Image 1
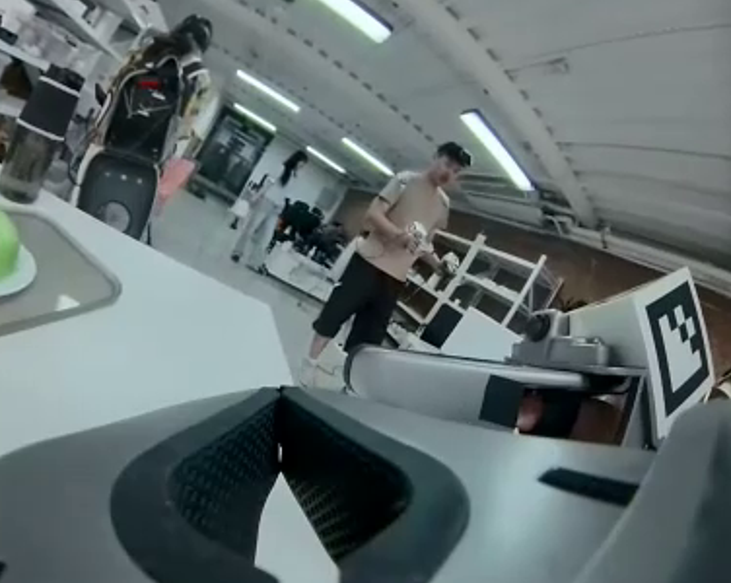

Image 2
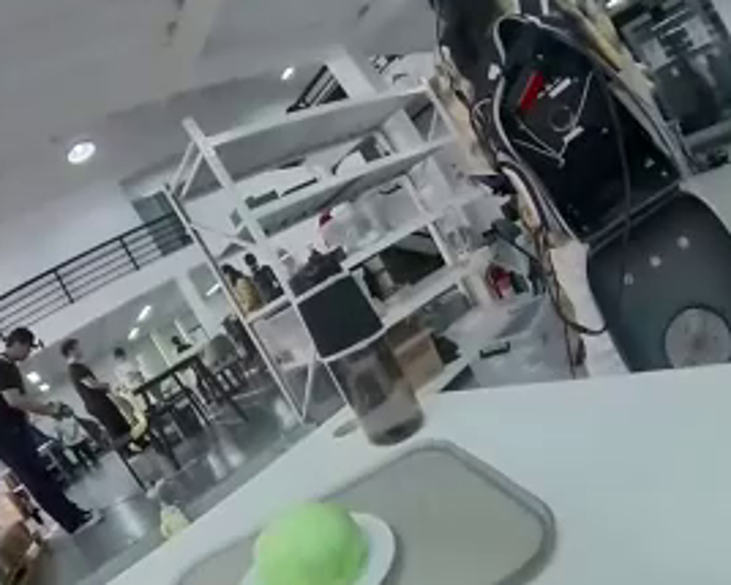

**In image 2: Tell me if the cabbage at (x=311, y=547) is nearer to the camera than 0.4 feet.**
No

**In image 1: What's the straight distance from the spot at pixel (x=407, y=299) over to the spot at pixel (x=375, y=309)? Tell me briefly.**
Just about 9.3 feet.

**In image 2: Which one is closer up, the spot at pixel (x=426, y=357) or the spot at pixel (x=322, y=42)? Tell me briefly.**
The spot at pixel (x=426, y=357) sits closer.

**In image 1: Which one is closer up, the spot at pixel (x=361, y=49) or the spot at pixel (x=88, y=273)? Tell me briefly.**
The spot at pixel (x=88, y=273) is closest.

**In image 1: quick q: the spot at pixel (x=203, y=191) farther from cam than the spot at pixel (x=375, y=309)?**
Yes

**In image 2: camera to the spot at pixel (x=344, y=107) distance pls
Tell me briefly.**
The spot at pixel (x=344, y=107) sits about 8.7 feet away.

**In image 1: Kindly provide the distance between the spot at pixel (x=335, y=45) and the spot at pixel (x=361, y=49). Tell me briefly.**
Roughly 1.2 feet.

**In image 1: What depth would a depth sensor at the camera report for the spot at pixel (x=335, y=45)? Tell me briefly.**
Around 8.9 feet.

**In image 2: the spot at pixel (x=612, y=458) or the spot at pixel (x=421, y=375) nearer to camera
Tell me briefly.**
Should be the spot at pixel (x=612, y=458).

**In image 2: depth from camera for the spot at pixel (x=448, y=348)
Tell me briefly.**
The spot at pixel (x=448, y=348) sits about 8.7 feet away.

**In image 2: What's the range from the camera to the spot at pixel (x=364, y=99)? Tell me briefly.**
It's 9.0 feet away.

